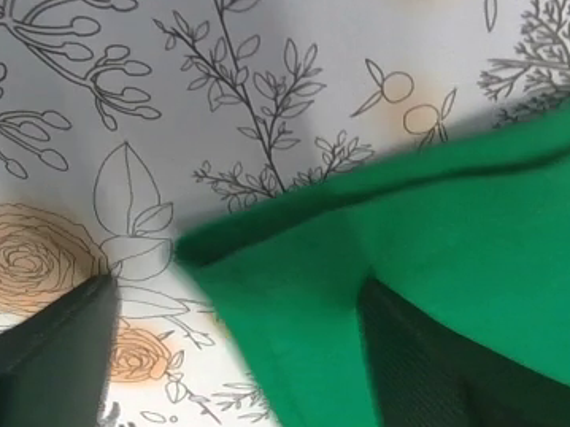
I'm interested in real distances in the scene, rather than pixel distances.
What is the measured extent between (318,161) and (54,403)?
6.6 cm

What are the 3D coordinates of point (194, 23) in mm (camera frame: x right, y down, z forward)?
(-15, -32, 102)

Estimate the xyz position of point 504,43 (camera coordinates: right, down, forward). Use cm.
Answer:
(3.7, -2.9, 10.9)

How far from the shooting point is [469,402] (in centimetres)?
8.0

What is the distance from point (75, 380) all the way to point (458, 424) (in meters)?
0.069

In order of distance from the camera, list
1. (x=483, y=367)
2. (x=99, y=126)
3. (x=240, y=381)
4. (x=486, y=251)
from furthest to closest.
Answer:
(x=240, y=381)
(x=486, y=251)
(x=99, y=126)
(x=483, y=367)

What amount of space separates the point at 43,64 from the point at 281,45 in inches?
1.64

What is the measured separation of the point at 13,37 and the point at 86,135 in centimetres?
2.2

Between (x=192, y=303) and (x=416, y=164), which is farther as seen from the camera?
(x=192, y=303)

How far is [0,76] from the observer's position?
0.107 m

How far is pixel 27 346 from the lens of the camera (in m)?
0.095

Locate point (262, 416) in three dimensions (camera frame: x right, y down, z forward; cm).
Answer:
(-0.7, 6.3, 19.3)

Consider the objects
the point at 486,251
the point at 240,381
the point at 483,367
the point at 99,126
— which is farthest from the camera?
the point at 240,381

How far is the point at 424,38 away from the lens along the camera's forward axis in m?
0.107

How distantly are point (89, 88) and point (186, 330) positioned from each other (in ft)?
0.244

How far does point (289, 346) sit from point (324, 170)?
56 mm

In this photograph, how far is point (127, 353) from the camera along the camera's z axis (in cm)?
16.7

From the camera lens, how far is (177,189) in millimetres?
127

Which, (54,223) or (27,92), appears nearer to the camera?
(27,92)

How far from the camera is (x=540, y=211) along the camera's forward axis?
13.4 cm

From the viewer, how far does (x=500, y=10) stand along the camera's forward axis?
105 mm

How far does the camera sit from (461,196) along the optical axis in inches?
5.13
